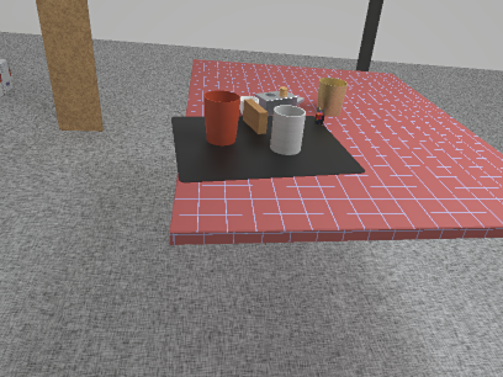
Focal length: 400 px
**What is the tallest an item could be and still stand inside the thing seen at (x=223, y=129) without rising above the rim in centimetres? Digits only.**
10.0

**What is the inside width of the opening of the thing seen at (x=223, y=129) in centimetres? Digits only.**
7.7

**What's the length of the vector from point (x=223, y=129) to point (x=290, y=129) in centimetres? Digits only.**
14.9

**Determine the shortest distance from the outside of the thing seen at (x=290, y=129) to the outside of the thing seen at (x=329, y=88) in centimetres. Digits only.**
20.7

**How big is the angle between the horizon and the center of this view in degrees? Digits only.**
32

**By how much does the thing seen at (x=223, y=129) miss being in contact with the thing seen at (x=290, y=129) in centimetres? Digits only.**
7.7

